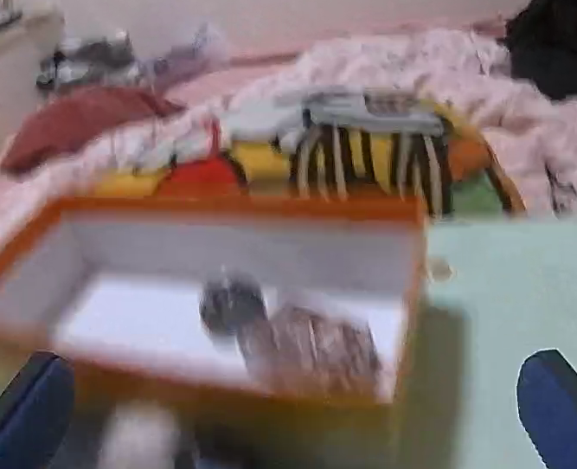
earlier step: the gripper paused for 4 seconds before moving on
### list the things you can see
open box, dark round item, crumpled brownish item, pink bedding, colourful patterned fabric, dark red cushion, blue gripper tips

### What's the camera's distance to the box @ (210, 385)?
7.2 inches.

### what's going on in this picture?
it's a blurry view of an open box with a couple of things inside, sitting on a pale green surface with a messy pile of bedding behind it.

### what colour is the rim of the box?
the rim is orange.

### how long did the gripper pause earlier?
it paused for 4 seconds.

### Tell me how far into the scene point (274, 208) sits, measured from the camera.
11.5 inches.

